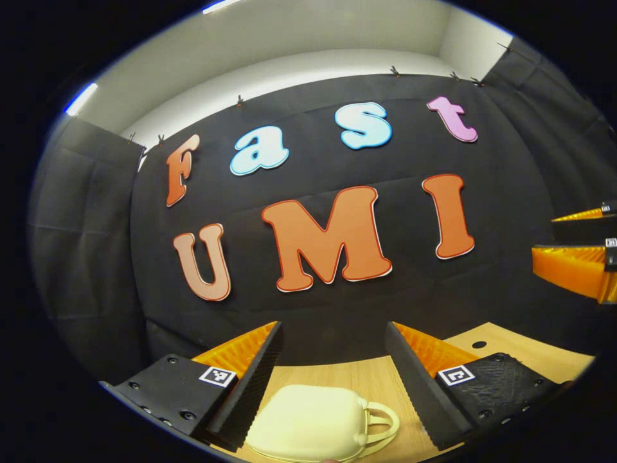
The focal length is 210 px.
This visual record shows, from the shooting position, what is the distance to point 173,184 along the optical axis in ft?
2.536

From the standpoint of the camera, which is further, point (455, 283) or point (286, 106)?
point (286, 106)

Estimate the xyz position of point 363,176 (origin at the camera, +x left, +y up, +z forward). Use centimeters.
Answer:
(-17.4, 20.3, 62.7)

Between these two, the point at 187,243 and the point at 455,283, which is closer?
the point at 455,283

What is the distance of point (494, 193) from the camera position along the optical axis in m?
0.554

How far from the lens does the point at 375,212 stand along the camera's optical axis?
61.2 cm

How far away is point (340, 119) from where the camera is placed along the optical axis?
2.103ft

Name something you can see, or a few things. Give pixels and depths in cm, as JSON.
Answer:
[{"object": "black cloth", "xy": [335, 303], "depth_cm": 62.4}]

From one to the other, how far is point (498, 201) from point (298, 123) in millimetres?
860

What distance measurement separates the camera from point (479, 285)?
54.1 cm

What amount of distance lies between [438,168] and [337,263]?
529 millimetres

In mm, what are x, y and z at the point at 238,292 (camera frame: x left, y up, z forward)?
(257, -247, 685)

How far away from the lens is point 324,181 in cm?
64.6

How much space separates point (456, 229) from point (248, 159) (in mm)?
785

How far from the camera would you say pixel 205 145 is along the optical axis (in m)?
0.739

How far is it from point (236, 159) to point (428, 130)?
2.456 ft

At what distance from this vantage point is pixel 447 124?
1.940 feet

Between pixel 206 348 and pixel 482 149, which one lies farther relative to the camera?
pixel 206 348
